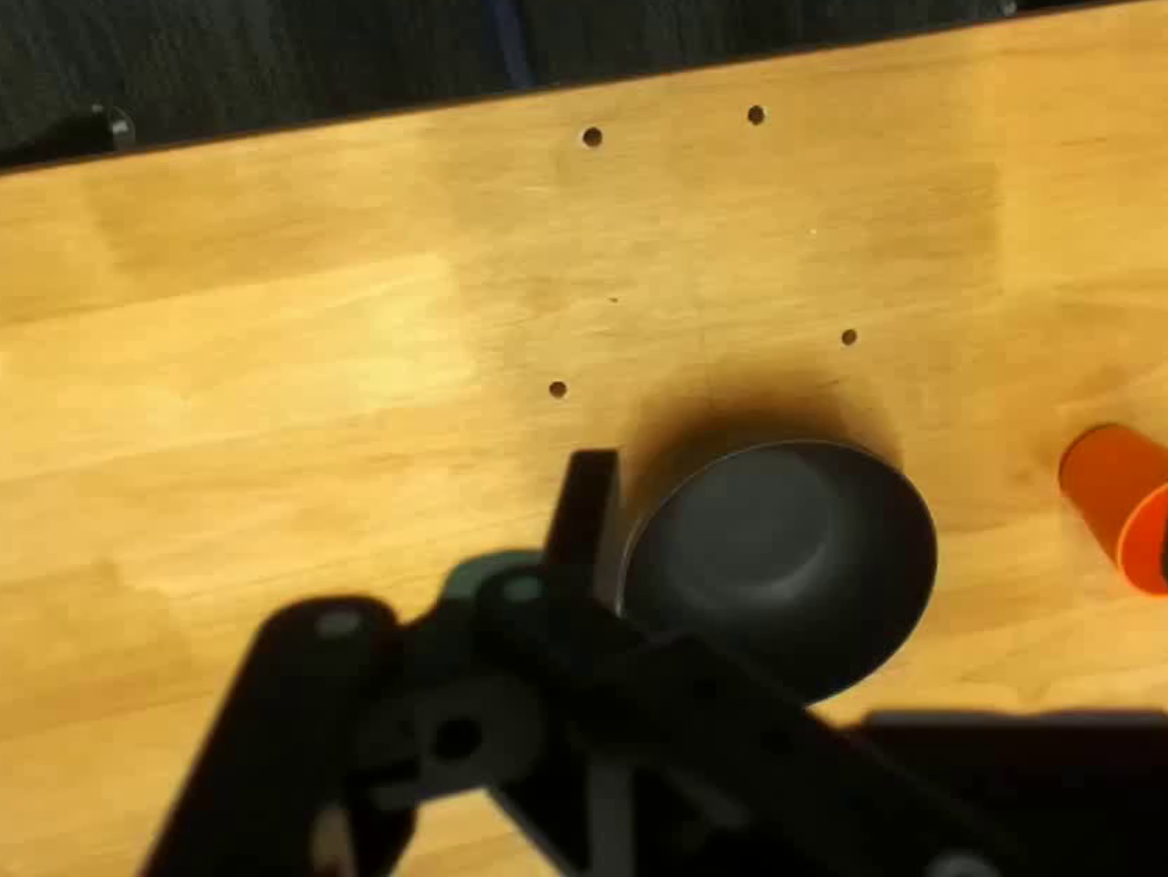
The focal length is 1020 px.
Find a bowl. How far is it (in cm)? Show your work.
Pixel: (789, 541)
Endpoints: (668, 497), (920, 617)
Size in the image = sqrt((920 - 668)^2 + (617 - 497)^2) = 279 px
True size: about 16.0 cm
Distance from the camera = focal length * true size / size in the image = 1020 * 16.0 / 279 = 58.5 cm
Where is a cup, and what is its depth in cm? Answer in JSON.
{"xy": [1114, 486], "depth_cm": 58.0}
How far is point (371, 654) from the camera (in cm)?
10.2
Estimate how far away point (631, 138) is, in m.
0.498
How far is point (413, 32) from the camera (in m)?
1.235
